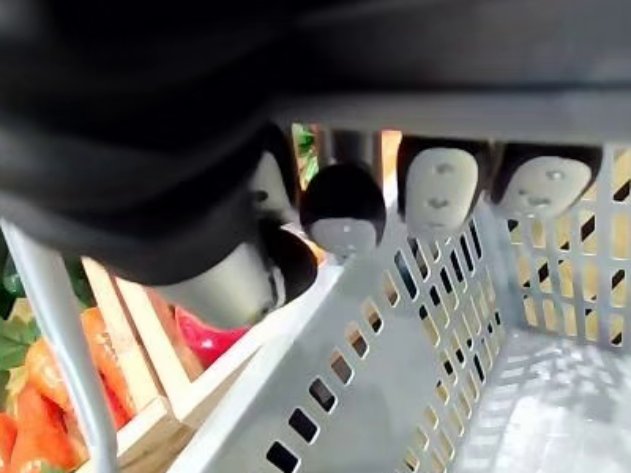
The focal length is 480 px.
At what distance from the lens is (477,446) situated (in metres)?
0.282

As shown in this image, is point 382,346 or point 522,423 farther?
point 522,423

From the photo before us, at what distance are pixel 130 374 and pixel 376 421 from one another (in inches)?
7.14

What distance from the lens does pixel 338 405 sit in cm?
18.4

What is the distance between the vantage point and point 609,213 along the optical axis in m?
0.227

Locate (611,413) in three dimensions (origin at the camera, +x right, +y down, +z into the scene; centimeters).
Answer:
(17.2, 10.4, 26.5)

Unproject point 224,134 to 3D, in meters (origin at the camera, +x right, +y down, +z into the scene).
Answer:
(-0.011, -0.013, 0.061)

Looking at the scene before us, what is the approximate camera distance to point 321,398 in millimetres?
183

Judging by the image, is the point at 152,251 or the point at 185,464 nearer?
the point at 152,251

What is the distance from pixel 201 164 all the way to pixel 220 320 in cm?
4.2

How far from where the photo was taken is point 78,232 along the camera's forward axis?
64mm

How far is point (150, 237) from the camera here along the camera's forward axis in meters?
0.067

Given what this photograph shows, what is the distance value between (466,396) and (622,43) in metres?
0.269

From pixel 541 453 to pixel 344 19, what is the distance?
289 mm

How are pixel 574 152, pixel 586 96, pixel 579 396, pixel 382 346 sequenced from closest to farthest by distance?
pixel 586 96, pixel 574 152, pixel 382 346, pixel 579 396

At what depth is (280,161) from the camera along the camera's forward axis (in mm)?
85

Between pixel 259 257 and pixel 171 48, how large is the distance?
4.7 centimetres

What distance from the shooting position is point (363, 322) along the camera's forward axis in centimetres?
19.0

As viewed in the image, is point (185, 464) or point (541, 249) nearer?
point (185, 464)

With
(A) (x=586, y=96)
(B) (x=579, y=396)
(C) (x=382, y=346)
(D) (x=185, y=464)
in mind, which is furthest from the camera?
(B) (x=579, y=396)

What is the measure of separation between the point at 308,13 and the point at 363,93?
1.2 cm

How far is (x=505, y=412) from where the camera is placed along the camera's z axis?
28.9cm

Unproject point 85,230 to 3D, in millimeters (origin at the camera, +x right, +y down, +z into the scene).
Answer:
(-30, -1, 64)
